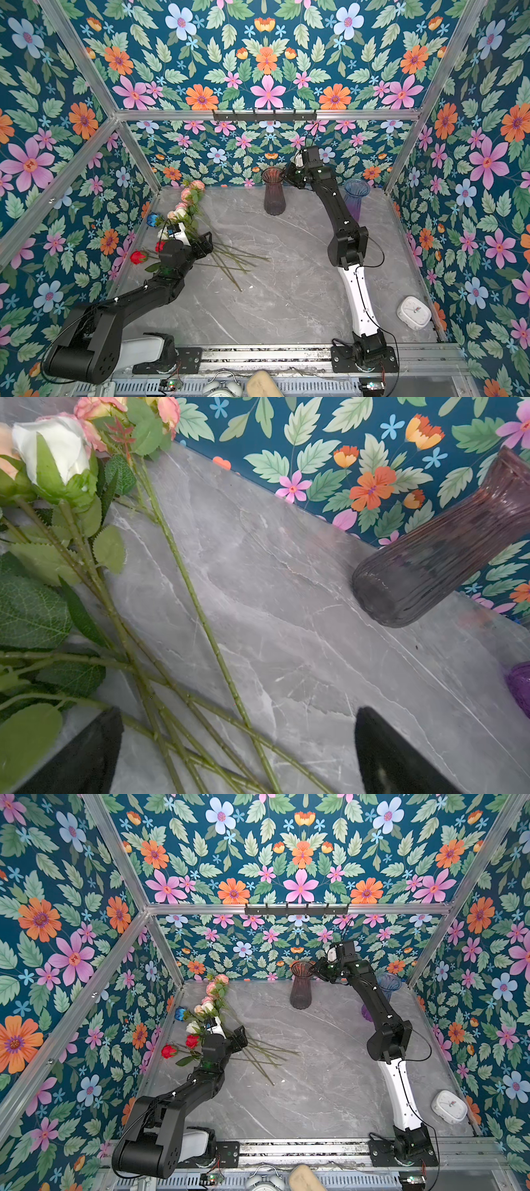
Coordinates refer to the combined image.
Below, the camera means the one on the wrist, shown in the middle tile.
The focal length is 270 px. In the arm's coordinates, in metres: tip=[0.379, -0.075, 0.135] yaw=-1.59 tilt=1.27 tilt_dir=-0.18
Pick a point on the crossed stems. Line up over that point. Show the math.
Crossed stems: at (205, 627)
Where the gripper would land: (158, 776)
Error right in the image ≈ 0.016 m
Error up in the image ≈ 0.103 m
Image right, in the arm's axes = (cos(yaw), sin(yaw)) = (cos(-1.59), sin(-1.59)) = (-0.019, -1.000)
Image up, in the arm's axes = (-sin(yaw), cos(yaw)) = (1.000, -0.019)
Move = error right × image right + error up × image up = 0.016 × (-0.019, -1.000) + 0.103 × (1.000, -0.019) = (0.103, -0.018) m
Target = tip + move = (0.379, -0.075) + (0.103, -0.018) = (0.482, -0.093) m
Distance to move = √(0.103² + (-0.018)²) = 0.105 m
Lined up to begin with (within 0.02 m)? 0.105 ≥ 0.02, so no
